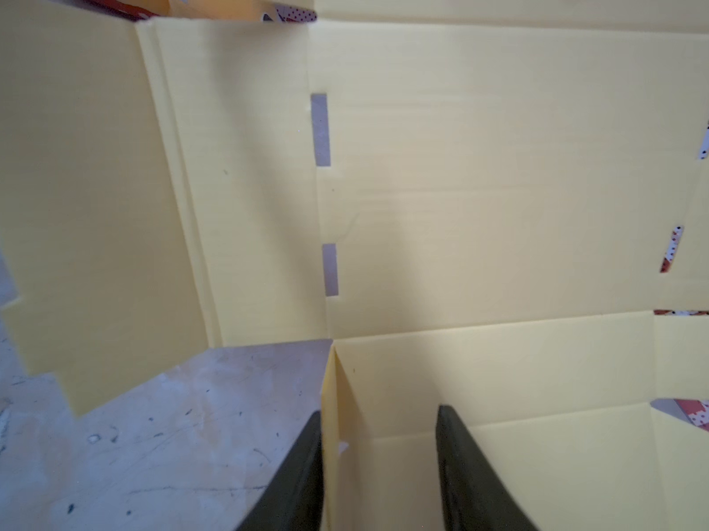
Say how far the tool tip is from the paper box at column 505, row 189. Measure in cm. A rough figure will do. Return JSON. -> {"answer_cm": 9}
